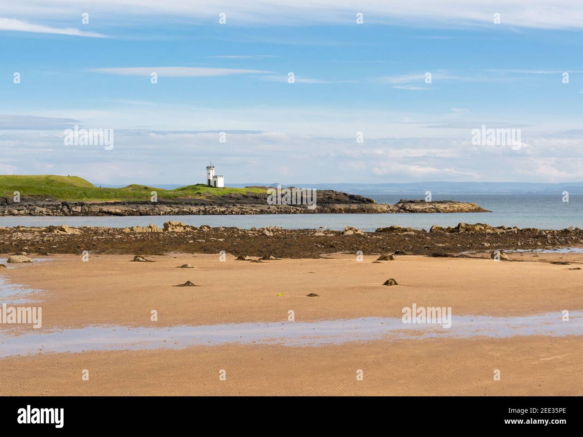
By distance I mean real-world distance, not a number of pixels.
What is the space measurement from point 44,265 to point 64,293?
7.92 m

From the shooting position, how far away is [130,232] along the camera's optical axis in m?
41.2

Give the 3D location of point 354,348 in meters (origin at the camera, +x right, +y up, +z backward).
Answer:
(1.07, -2.20, -10.72)

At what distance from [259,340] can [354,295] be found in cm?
586

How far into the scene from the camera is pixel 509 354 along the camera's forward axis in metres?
10.2

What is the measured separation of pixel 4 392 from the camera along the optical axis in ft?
26.9

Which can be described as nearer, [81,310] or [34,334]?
[34,334]

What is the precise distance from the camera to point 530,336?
1158 centimetres

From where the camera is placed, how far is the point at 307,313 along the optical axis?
46.6ft

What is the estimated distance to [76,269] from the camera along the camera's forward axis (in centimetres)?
2274

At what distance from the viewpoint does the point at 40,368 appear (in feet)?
30.7

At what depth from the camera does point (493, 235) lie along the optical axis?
4034 centimetres

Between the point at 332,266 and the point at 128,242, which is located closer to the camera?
the point at 332,266

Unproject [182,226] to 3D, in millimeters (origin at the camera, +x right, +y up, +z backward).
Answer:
(-7793, -575, -45347)

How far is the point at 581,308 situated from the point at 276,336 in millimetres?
7660

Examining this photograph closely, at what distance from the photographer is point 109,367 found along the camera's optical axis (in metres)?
9.41

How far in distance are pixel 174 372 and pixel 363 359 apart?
2926 mm

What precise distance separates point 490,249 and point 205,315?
2280cm

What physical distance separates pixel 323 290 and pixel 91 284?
682cm

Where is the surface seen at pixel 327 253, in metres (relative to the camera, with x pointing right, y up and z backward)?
(1.77, -1.69, -30.95)
